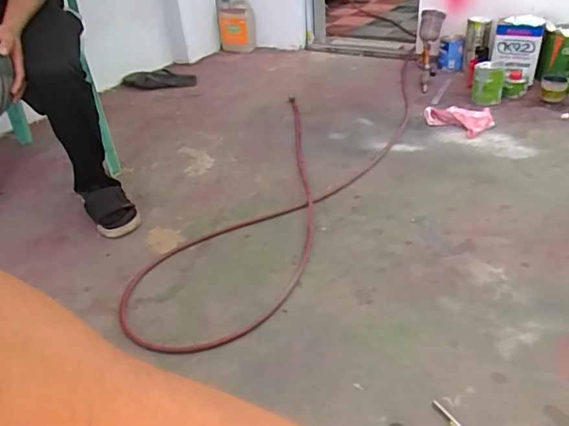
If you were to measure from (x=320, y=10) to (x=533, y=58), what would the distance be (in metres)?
1.211

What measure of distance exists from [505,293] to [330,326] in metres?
0.377

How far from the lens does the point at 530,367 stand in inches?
35.27

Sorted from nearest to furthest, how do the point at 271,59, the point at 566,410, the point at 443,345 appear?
the point at 566,410 → the point at 443,345 → the point at 271,59

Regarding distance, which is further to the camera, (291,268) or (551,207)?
(551,207)

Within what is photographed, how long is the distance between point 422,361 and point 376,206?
0.510 m

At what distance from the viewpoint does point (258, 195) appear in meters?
1.453

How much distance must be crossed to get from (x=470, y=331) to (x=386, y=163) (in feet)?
2.253

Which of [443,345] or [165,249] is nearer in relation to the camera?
[443,345]

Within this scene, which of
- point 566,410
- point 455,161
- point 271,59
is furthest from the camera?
point 271,59

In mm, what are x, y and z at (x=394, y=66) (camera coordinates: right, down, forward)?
(505, -675, 2317)

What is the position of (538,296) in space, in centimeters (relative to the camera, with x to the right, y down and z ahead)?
(52.6, 17.2, 104.3)

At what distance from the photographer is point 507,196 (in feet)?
4.545

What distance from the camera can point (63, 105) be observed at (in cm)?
116.0

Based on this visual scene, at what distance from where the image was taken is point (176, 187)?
1550 mm

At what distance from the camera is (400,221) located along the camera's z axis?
1287 millimetres

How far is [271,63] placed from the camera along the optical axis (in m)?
2.450

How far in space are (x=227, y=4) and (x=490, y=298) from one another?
2.043m

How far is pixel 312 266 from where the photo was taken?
116.6cm

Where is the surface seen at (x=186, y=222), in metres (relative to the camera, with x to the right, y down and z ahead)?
(-0.257, 0.025, 1.320)

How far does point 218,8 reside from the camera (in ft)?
8.259

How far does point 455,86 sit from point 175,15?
1327 mm

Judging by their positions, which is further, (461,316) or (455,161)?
(455,161)
